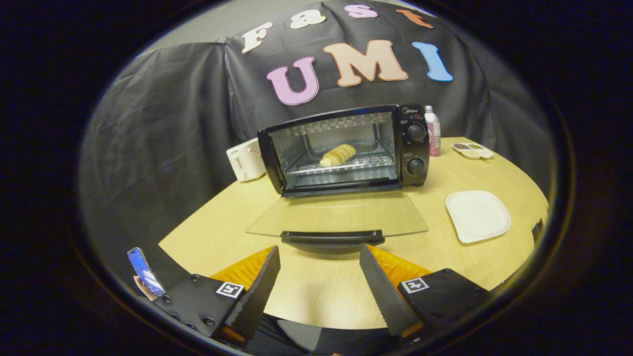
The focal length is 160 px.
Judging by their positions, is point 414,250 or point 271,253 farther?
point 414,250

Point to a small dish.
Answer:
(473,150)

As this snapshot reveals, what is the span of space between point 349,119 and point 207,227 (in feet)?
1.519

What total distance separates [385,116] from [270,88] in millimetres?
784

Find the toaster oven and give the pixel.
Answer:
(346,148)

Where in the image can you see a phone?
[145,272]

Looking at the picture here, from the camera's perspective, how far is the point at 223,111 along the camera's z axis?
2.542 ft

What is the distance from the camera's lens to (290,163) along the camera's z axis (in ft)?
1.282

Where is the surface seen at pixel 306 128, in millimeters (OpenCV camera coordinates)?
(-28, -128, 305)

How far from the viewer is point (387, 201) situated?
30.5cm

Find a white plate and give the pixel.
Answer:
(477, 216)

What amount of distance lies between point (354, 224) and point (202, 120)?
3.206ft

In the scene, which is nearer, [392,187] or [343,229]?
[343,229]

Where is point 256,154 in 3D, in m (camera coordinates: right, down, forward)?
(-0.243, -0.131, 0.576)

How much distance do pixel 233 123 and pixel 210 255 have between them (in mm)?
954

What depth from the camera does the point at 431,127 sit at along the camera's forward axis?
0.408 m

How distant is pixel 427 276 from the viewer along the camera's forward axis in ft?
0.215

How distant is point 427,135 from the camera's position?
24.2cm

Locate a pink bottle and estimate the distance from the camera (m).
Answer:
(433, 131), 0.412 m

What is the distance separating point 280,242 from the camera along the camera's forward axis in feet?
0.847

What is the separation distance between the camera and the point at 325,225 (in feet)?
0.930

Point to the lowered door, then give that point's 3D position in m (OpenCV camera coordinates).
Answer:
(336, 219), at (0.029, 0.075, 0.291)

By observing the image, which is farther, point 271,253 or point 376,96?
point 376,96
